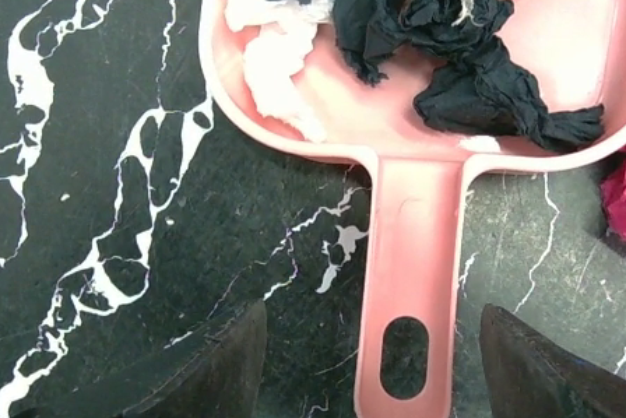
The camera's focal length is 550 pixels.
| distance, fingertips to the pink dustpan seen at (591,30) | 4.7 inches |
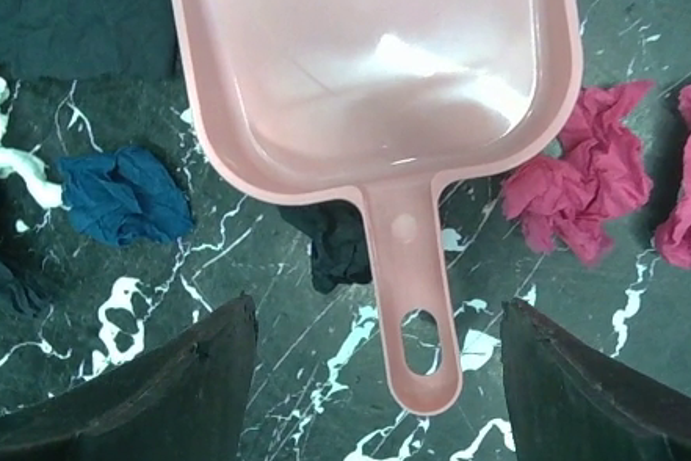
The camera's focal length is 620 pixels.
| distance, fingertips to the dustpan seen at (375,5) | 5.4 inches |
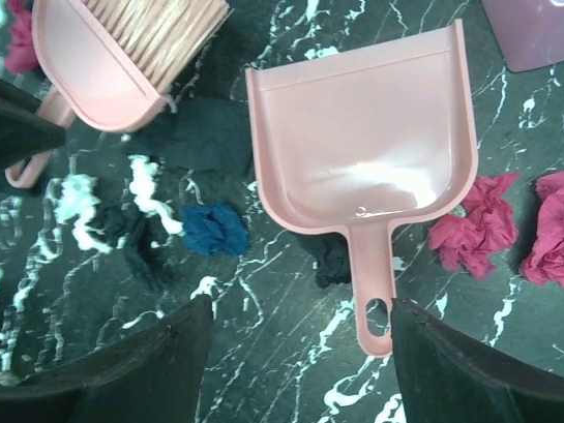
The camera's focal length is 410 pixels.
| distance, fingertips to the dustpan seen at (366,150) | 6.5 inches |
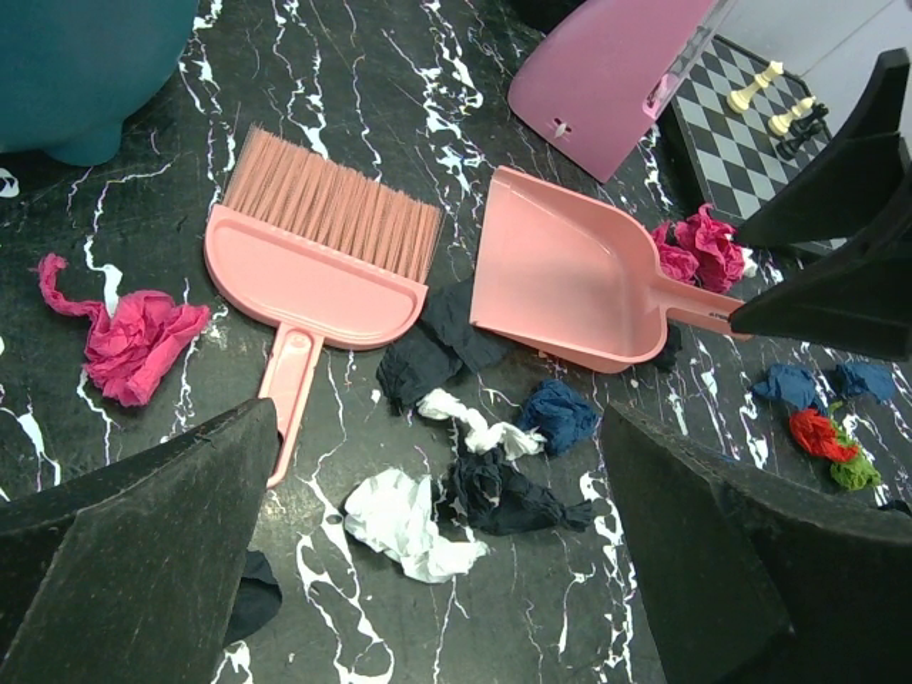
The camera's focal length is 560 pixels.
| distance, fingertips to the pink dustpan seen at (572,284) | 10.4 inches |
